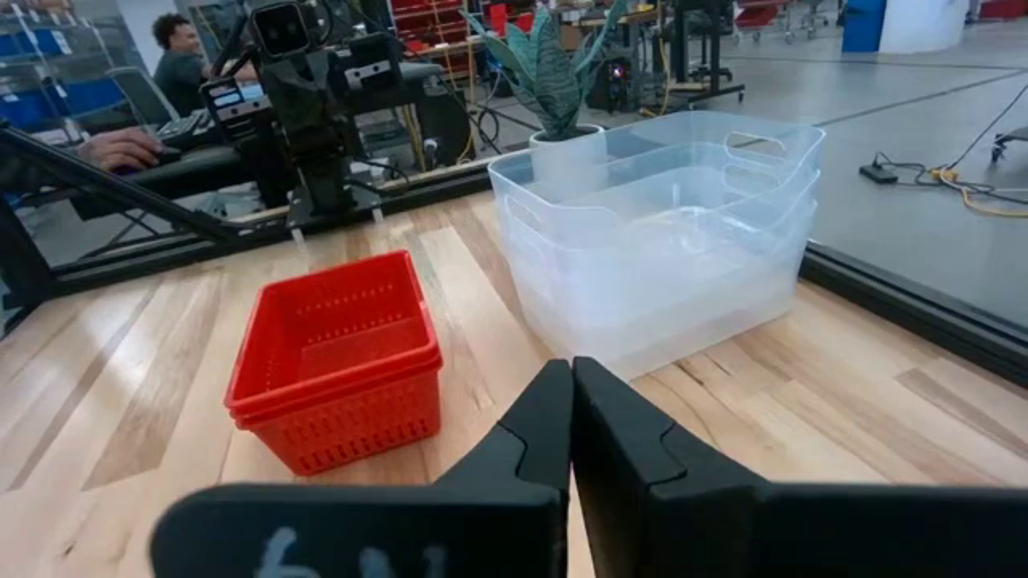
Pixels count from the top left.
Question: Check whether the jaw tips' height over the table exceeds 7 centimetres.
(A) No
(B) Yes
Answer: B

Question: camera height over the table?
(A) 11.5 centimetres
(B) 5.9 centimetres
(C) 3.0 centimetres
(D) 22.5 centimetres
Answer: D

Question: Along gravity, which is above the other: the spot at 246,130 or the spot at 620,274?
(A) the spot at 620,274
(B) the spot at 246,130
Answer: B

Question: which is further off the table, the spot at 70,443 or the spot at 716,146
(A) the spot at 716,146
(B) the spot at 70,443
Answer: A

